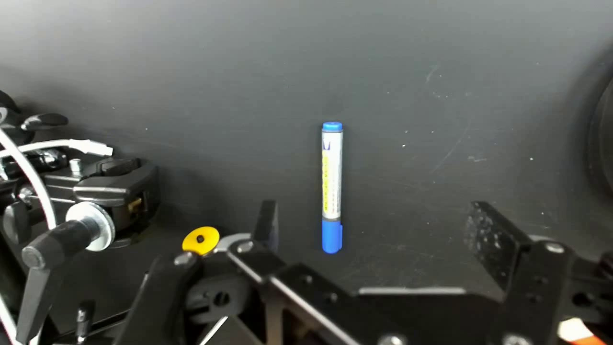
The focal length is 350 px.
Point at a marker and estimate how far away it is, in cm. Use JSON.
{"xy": [333, 127], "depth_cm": 30.6}
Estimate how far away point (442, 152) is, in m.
0.328
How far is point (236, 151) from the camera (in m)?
0.330
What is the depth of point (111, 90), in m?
0.314
